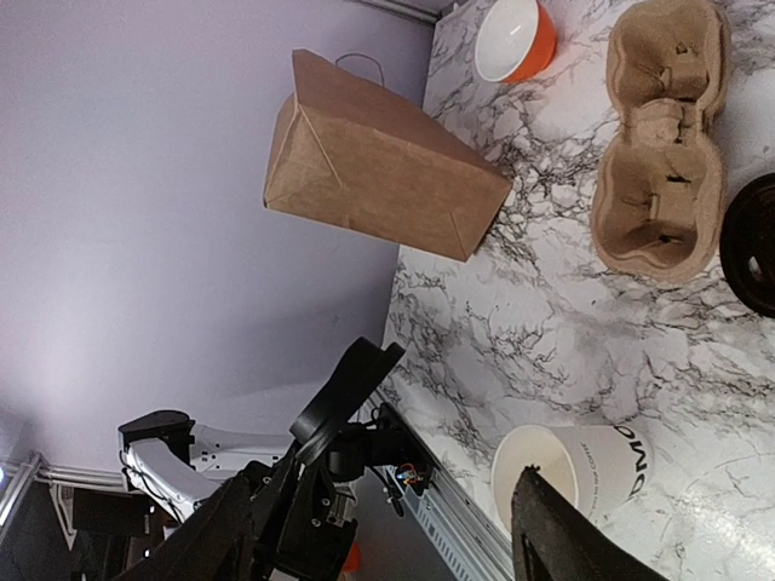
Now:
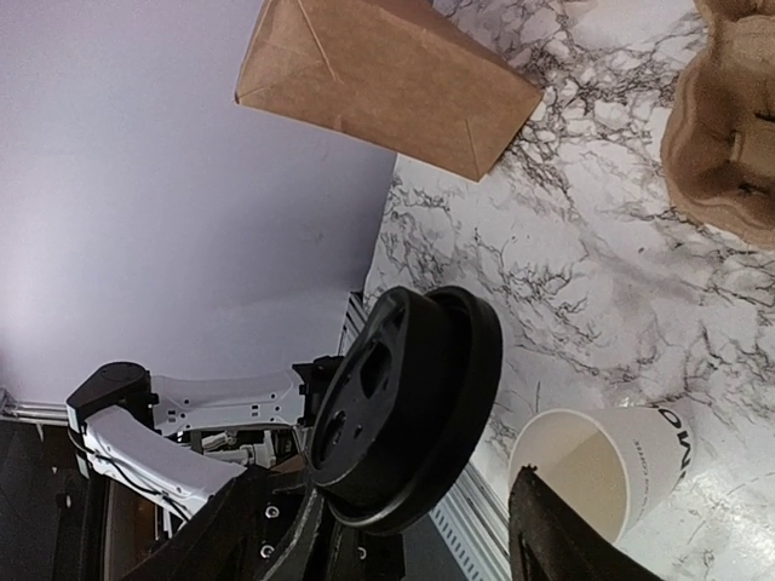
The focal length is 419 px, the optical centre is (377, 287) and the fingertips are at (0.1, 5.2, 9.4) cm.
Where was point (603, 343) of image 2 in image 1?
[571, 382]
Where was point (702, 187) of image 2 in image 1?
[625, 244]
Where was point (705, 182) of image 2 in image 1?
[628, 240]
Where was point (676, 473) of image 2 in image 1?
[631, 476]
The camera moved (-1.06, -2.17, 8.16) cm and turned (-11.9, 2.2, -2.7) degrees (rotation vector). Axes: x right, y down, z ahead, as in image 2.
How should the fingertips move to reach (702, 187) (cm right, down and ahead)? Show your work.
In image 1: (625, 244)
Lens distortion: too large to triangulate
Depth by eye ≈ 18.6 cm
Right of the camera ≈ 18.8 cm
Down from the camera ≈ -5.8 cm
Offset = (right, down, depth) − fingertips = (18.8, -5.8, 18.6) − (0.1, 5.2, 9.4) = (18.7, -11.0, 9.2) cm
Between the fingers? no
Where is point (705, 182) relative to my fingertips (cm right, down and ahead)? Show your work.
In image 1: (628, 240)
Lens distortion: too large to triangulate
Depth by eye ≈ 18.8 cm
Right of the camera ≈ 19.3 cm
Down from the camera ≈ -6.2 cm
Offset = (right, down, depth) − fingertips = (19.3, -6.2, 18.8) − (0.1, 5.2, 9.4) = (19.2, -11.4, 9.4) cm
Between the fingers? no
